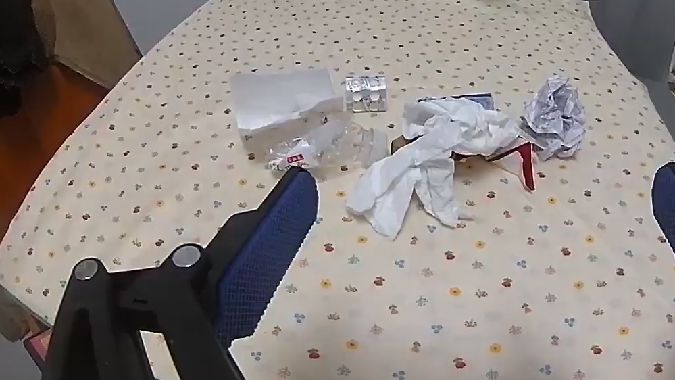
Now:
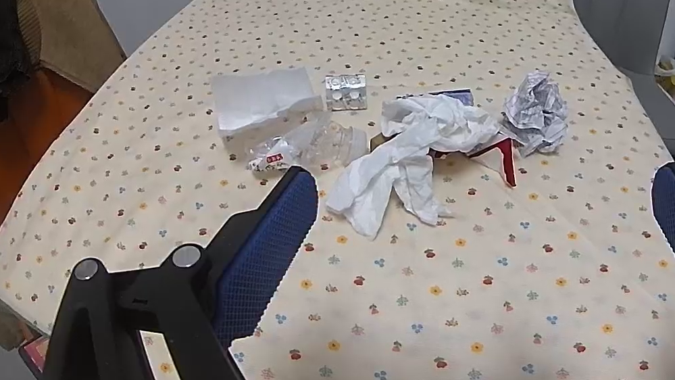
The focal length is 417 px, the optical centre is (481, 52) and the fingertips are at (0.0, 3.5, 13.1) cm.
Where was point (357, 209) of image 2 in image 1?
[377, 210]
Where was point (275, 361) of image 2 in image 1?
[292, 360]
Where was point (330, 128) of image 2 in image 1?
[351, 129]
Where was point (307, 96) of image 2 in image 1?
[328, 97]
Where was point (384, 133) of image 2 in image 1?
[406, 135]
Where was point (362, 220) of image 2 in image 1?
[382, 221]
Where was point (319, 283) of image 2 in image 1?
[339, 283]
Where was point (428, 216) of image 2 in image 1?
[448, 217]
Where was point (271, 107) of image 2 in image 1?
[291, 107]
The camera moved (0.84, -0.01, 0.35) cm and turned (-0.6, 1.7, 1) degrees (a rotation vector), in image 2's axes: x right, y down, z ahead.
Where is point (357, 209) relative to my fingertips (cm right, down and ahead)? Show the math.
Same point in image 1: (377, 210)
Lens distortion: too large to triangulate
Depth by eye ≈ 29.0 cm
Right of the camera ≈ -9.5 cm
Down from the camera ≈ 11.9 cm
From the fingertips = (right, down, depth) - fingertips = (-9.5, 11.9, 29.0) - (0.0, 3.5, 13.1) = (-9.5, 8.4, 15.9) cm
Between the fingers? no
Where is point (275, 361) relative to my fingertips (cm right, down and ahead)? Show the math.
Same point in image 1: (292, 360)
Lens distortion: too large to triangulate
Depth by eye ≈ 17.4 cm
Right of the camera ≈ -12.4 cm
Down from the camera ≈ 18.5 cm
From the fingertips = (right, down, depth) - fingertips = (-12.4, 18.5, 17.4) - (0.0, 3.5, 13.1) = (-12.4, 15.0, 4.3) cm
Between the fingers? no
